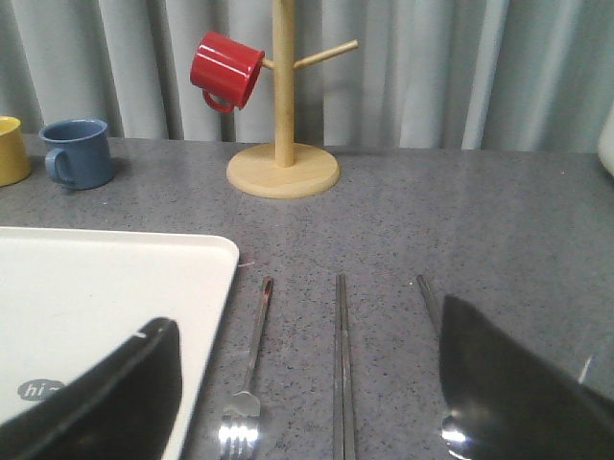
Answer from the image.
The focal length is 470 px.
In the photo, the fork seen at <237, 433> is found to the left of the gripper.
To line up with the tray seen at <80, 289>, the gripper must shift left.
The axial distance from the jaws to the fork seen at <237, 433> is 13.8 centimetres.
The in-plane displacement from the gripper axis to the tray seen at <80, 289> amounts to 20.3 centimetres left and 13.6 centimetres down.
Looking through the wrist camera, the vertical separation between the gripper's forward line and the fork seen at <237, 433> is 16.4 centimetres down.
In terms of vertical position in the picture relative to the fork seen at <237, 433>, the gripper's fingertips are further up.
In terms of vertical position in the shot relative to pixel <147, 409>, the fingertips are further up.
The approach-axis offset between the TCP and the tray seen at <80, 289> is 27.3 centimetres.
